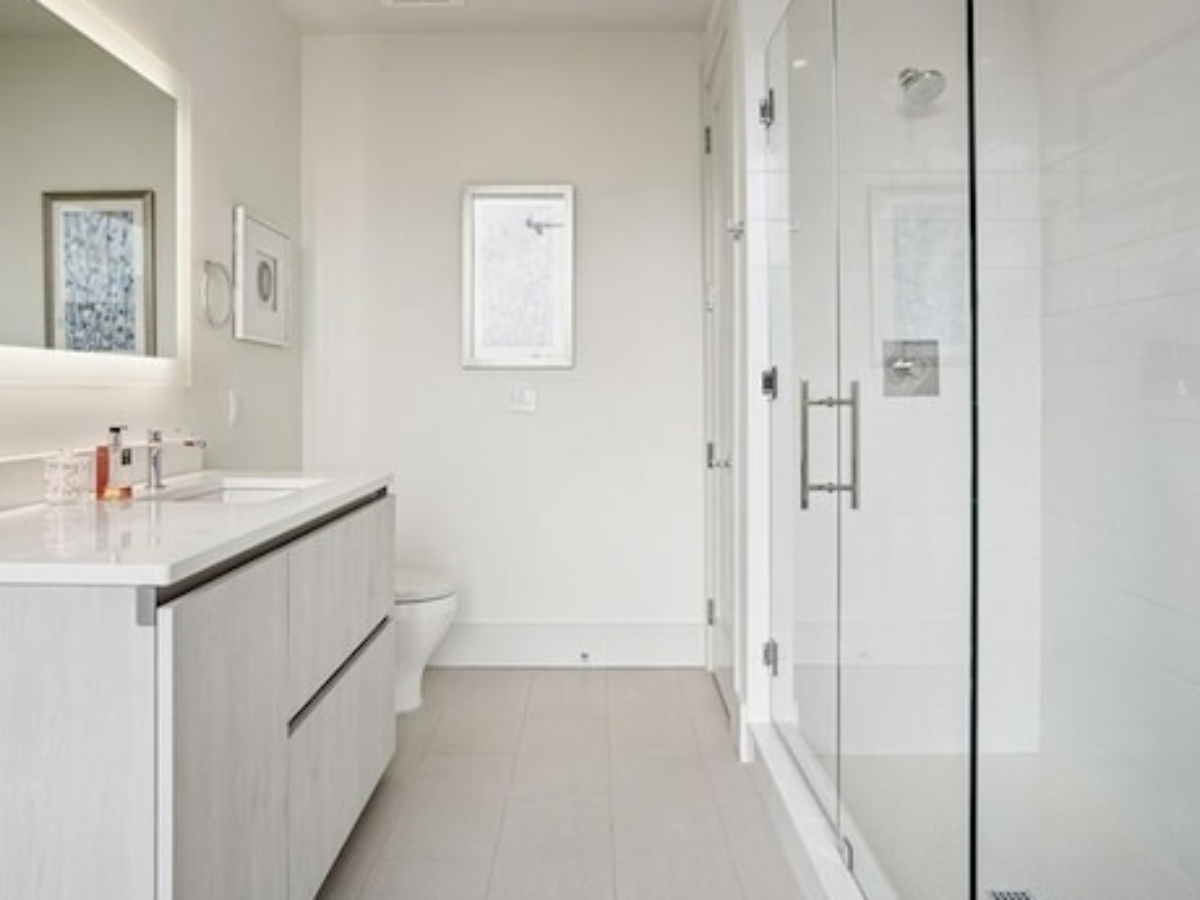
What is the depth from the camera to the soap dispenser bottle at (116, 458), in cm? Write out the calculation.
Edge pixels: (114, 426), (113, 499)
True size across the view ≈ 15.8 cm
Size in the image = √((114 - 113)² + (499 - 426)²) = 73 px
Focal length ≈ 880 px
Depth = focal length × true size / size in the image = 880 × 15.8 / 73 = 190.5 cm
